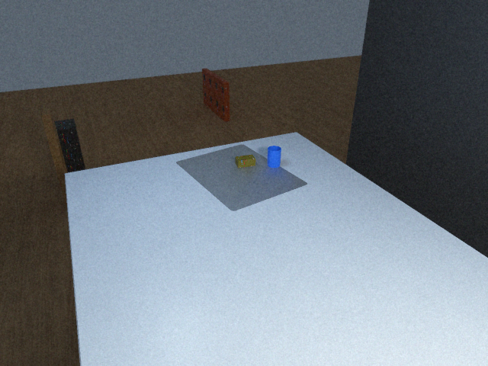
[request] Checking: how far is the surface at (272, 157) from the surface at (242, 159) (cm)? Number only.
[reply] 8.6
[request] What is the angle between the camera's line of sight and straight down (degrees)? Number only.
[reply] 61
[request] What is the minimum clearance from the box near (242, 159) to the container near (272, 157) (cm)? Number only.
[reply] 3.4
